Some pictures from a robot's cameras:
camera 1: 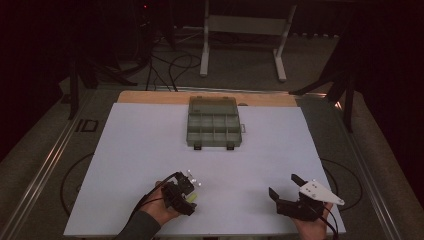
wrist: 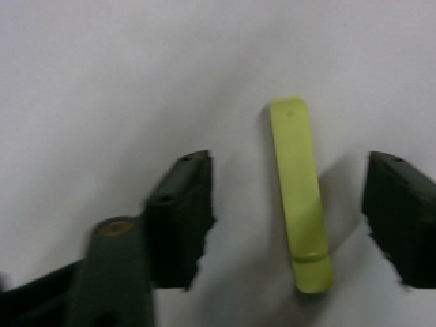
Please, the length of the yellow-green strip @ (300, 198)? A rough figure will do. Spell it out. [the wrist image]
Seven centimetres
